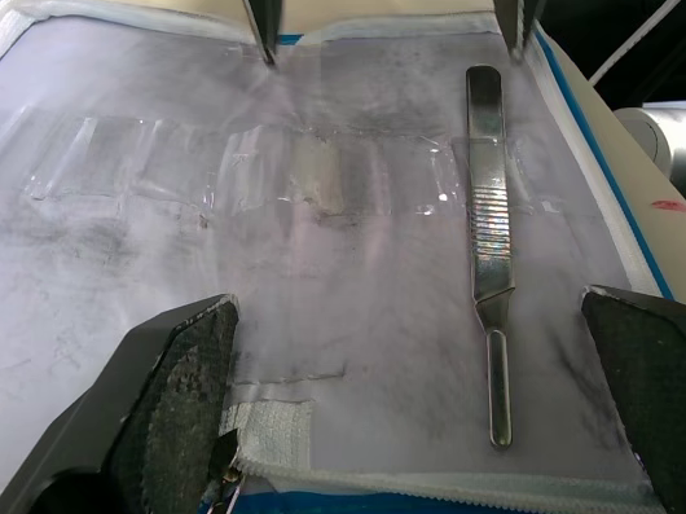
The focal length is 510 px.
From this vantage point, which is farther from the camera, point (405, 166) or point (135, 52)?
point (135, 52)

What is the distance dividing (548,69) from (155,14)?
13.0 centimetres

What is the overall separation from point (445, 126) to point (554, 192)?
0.110 feet

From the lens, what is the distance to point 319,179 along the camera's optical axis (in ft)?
0.40

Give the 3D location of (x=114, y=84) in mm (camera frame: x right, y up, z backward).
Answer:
(-67, 50, -152)

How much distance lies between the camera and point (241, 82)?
153mm

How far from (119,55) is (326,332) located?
121 millimetres

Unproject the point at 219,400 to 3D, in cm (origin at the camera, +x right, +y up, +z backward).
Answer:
(-2.0, -2.3, -8.4)

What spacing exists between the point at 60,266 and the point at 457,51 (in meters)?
0.12

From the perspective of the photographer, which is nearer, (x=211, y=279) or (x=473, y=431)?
(x=473, y=431)

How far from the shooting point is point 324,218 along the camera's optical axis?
0.11 m

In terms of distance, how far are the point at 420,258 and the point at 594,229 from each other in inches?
1.56

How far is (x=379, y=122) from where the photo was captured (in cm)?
13.8

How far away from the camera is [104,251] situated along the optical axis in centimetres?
11.1

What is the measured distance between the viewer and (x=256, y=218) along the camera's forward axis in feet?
0.38

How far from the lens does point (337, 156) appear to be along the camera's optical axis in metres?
0.13

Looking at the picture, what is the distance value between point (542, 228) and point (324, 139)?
0.193 feet

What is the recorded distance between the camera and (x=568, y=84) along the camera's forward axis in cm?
14.0

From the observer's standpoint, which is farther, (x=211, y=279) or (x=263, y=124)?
(x=263, y=124)

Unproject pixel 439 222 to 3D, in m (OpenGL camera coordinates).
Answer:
(0.021, 0.008, -0.112)

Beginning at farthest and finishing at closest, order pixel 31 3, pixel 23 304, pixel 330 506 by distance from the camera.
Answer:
pixel 31 3 > pixel 23 304 > pixel 330 506

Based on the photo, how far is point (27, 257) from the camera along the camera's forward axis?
0.360 ft

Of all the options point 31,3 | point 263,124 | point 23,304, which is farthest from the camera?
point 31,3
